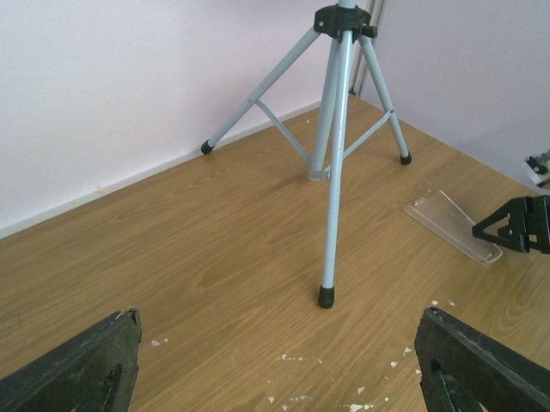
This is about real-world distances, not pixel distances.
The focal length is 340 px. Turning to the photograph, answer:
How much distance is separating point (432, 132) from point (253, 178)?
1.444ft

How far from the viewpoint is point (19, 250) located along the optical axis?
1.438 ft

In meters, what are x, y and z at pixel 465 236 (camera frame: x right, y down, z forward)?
(0.288, 0.041, 0.504)

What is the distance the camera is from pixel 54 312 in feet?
1.254

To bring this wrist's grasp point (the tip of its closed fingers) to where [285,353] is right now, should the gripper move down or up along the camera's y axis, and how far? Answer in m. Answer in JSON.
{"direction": "down", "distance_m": 0.123}

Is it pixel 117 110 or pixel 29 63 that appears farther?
pixel 117 110

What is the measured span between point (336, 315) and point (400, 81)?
0.580 metres

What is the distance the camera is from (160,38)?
468mm

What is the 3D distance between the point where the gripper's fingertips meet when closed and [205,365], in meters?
0.298

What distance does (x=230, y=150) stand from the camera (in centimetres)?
61.9

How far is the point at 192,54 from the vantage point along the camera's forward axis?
51.4 centimetres

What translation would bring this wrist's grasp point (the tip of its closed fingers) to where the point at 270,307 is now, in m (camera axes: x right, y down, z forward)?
(-0.005, 0.084, 0.309)

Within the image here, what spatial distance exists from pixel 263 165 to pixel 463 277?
35.3 cm

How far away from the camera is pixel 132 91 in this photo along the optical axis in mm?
485

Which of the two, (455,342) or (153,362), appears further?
(153,362)

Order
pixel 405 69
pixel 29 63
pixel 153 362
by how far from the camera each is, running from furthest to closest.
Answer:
pixel 405 69 > pixel 29 63 > pixel 153 362

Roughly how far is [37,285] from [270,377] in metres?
0.300

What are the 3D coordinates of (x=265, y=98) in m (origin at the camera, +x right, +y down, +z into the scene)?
(-0.017, -0.223, 0.675)

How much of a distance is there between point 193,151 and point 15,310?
358mm

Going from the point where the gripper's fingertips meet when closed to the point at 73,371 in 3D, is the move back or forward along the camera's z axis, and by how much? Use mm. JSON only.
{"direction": "back", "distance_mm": 29}

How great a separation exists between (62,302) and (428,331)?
42.6 centimetres

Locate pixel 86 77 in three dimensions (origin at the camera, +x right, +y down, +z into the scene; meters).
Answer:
(-0.244, -0.172, 0.434)

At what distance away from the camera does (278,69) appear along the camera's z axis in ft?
1.418

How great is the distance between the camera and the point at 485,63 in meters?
0.606

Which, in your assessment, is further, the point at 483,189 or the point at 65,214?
the point at 483,189

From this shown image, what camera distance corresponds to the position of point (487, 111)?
639 millimetres

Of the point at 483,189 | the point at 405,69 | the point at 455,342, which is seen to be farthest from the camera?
the point at 405,69
